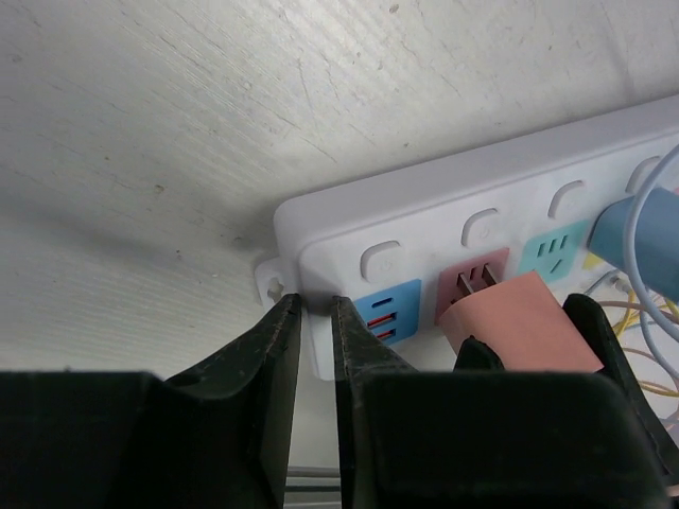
<question>Compared with the point at 515,238, is the point at 107,229 closer to the camera?</question>
<answer>Yes.</answer>
<question>I'm trying to tell which is farther from the camera, the point at 555,121 or the point at 153,231.</question>
<answer>The point at 555,121.</answer>
<question>By what amount is the point at 504,340 deeper than the point at 120,109? (in centimetres) Round it.</question>
<answer>3 cm.</answer>
<question>Tell me the distance from the camera to the point at 305,186. (in centimetres) Round it.</question>
<answer>15 cm.</answer>
